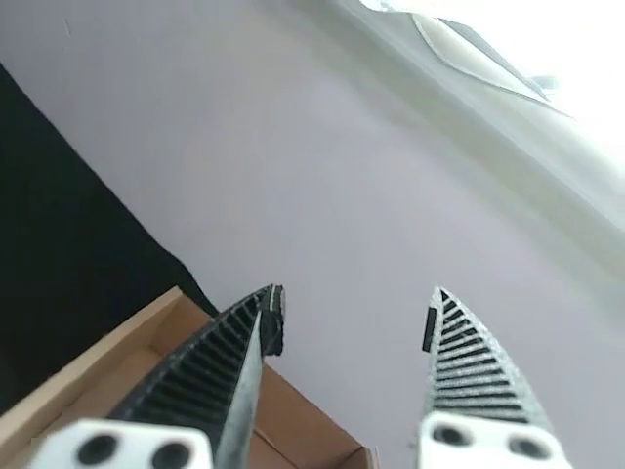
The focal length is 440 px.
Pixel (166, 173) and the pale wall located at (293, 148) sit about 116 mm from each other.
Of pixel (273, 117) and pixel (1, 292), the one sitting further away is pixel (273, 117).
The camera sees the pale wall located at (293, 148) at a depth of 355 mm.
From where the picture was taken, pixel (425, 279) is about 328 mm away.
